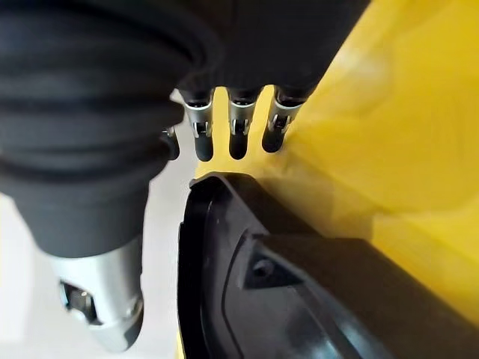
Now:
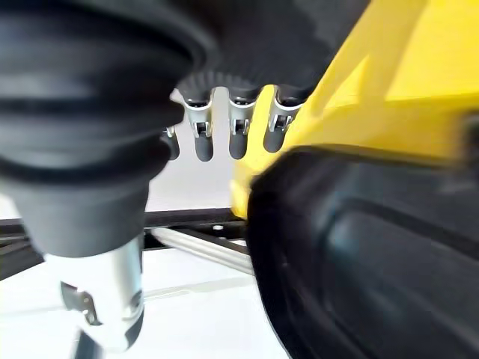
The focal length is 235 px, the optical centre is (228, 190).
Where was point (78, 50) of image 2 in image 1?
on the gripper
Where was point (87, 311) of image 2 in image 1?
on the gripper
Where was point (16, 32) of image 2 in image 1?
on the gripper
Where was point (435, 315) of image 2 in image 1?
out of view
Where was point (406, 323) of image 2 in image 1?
out of view
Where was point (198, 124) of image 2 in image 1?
on the gripper
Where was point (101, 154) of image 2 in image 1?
on the gripper
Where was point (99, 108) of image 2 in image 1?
on the gripper
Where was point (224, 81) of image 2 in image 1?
on the gripper
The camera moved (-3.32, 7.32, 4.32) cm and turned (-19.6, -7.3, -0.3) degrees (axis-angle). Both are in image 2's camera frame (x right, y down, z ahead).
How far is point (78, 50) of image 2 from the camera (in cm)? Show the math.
In image 1: it moves with the camera, so can't triangulate
Depth ≈ 3.8 cm
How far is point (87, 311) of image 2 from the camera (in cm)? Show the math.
In image 1: it moves with the camera, so can't triangulate
Depth ≈ 8.1 cm
